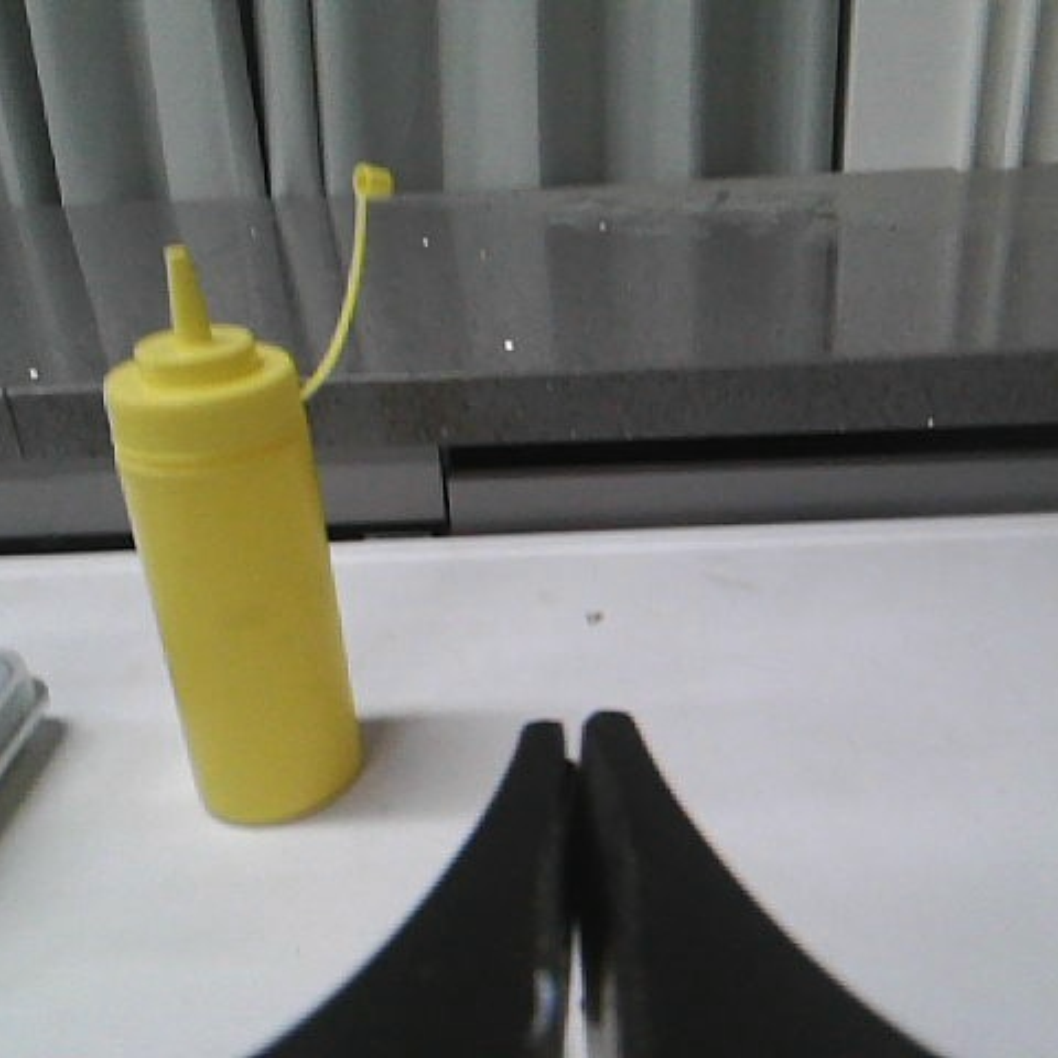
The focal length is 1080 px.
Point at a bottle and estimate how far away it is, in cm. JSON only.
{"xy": [217, 468], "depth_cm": 34.1}
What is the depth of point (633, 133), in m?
1.146
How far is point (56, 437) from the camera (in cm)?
58.6
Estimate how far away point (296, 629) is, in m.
0.377
